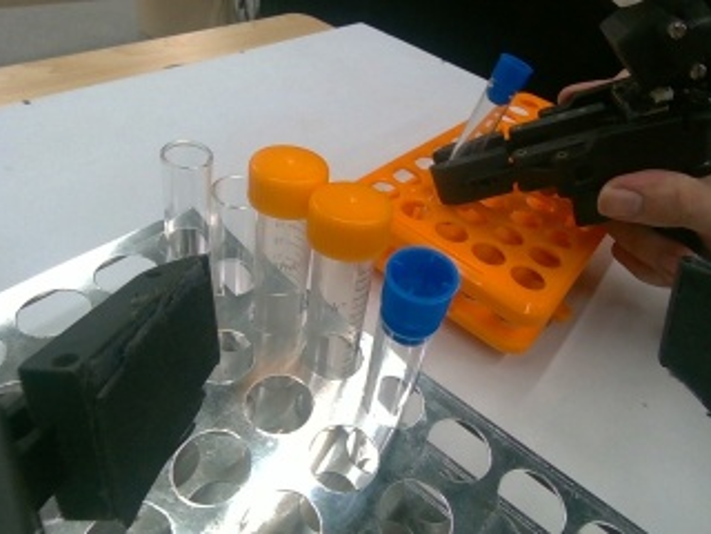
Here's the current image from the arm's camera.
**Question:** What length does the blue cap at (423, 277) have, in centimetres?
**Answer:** 2.1 cm

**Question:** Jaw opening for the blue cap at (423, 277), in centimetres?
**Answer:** 1.4 cm

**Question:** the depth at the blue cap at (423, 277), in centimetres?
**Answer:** 10.9 cm

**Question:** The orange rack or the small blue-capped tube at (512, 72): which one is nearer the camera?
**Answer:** the small blue-capped tube

